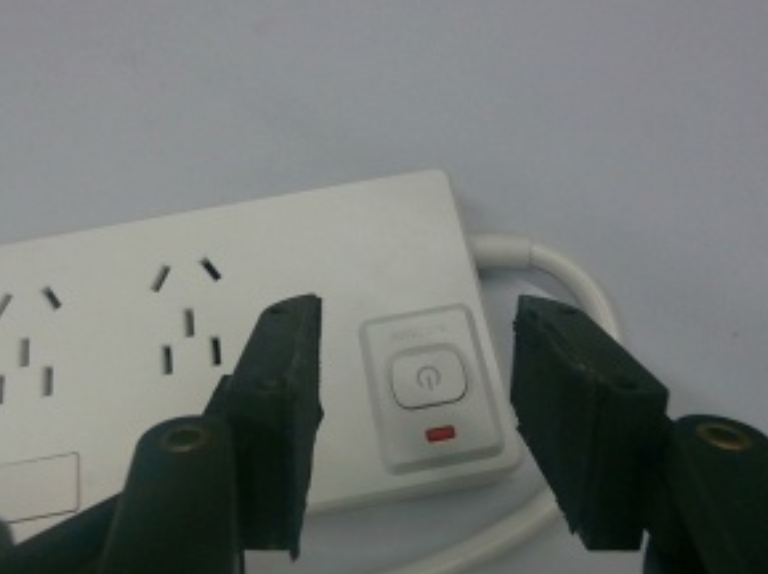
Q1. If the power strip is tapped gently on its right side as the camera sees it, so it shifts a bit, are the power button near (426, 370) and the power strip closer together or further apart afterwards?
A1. further apart

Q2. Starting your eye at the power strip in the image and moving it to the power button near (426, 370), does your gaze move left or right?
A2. right

